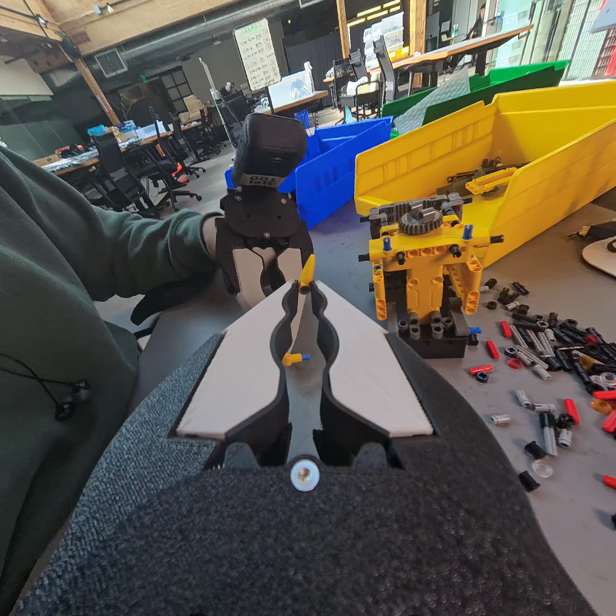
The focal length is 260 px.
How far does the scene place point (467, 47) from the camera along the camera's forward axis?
2.302 m

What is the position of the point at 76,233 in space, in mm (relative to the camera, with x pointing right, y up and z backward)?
(-285, 92, -319)

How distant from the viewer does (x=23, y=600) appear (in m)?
0.161

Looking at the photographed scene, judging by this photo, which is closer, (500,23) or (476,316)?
(476,316)

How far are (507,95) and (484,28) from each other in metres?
6.344

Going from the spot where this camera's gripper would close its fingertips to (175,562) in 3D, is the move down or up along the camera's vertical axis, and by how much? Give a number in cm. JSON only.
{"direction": "down", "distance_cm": 5.5}

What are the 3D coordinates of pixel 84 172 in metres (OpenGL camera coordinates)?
(-2.466, 1.494, -2.856)

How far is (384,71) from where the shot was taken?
2.826m

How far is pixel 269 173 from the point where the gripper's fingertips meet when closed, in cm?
12.0

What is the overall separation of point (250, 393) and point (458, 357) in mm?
193

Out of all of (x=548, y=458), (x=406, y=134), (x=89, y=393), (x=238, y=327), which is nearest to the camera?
(x=238, y=327)

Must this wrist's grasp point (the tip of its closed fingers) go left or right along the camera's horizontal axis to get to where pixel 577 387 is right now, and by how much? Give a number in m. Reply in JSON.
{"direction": "right", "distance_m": 0.180}

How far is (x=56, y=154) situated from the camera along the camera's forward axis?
126.46 inches

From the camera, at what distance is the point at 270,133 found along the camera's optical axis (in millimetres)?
173

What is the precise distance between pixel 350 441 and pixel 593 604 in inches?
5.79

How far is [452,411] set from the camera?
2.68 inches

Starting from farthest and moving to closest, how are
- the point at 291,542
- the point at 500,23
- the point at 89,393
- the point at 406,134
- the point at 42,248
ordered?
the point at 500,23, the point at 406,134, the point at 42,248, the point at 89,393, the point at 291,542

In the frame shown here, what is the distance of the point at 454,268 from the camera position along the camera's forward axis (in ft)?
0.698

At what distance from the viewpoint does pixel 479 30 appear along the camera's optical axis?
428.0 centimetres

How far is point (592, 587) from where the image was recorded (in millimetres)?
114

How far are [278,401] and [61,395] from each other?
249mm

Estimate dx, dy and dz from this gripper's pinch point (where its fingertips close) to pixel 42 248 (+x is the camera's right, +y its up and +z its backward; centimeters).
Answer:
(-26.6, 4.6, -10.7)

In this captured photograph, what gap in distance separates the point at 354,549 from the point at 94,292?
439mm

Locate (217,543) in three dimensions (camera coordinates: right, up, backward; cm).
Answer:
(-1.5, -3.9, -4.3)

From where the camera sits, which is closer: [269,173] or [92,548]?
[92,548]

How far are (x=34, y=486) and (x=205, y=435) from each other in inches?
9.05

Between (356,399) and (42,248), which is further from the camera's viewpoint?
(42,248)
